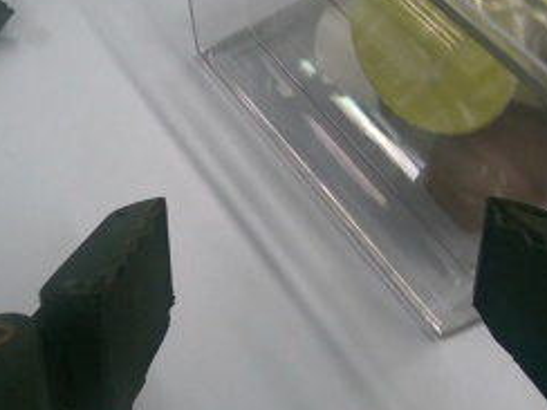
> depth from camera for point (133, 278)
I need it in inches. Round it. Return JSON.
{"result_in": 3}
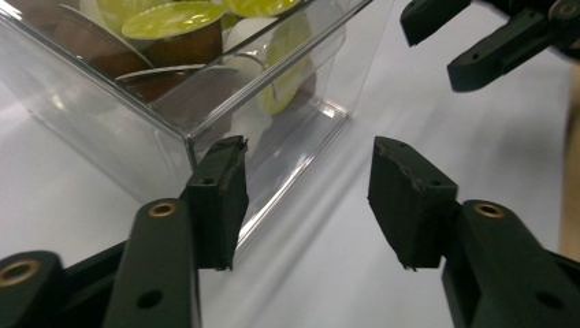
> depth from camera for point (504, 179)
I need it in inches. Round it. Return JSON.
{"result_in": 9}
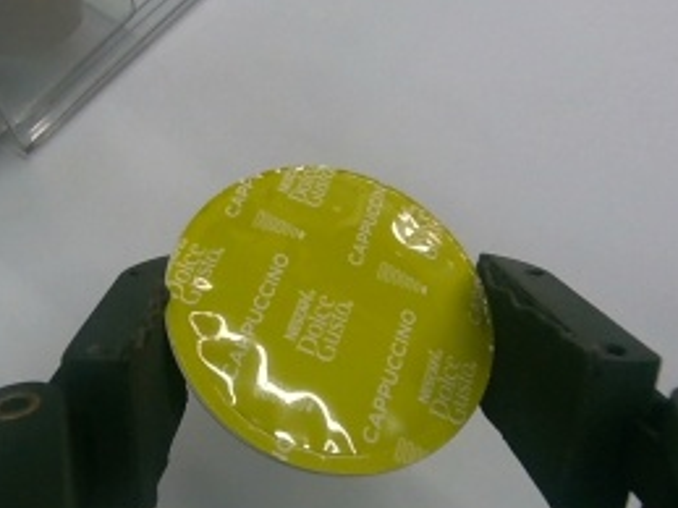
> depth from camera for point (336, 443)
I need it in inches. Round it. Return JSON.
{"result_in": 3}
